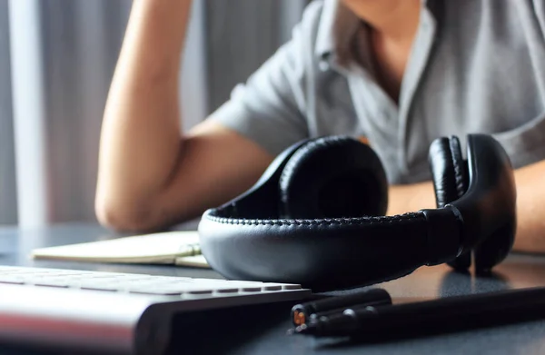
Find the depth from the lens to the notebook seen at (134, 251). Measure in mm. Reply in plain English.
Along the camera's viewing axis, the notebook seen at (134, 251) is 747 millimetres out.
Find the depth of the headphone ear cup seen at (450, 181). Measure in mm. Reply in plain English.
Along the camera's viewing axis, the headphone ear cup seen at (450, 181) is 612 millimetres out.
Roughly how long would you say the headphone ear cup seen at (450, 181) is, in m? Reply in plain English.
The longest measurement of the headphone ear cup seen at (450, 181) is around 0.08 metres.
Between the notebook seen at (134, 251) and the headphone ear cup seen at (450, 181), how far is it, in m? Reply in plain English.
Going straight from the headphone ear cup seen at (450, 181) to the notebook seen at (134, 251) covers 0.26 metres.
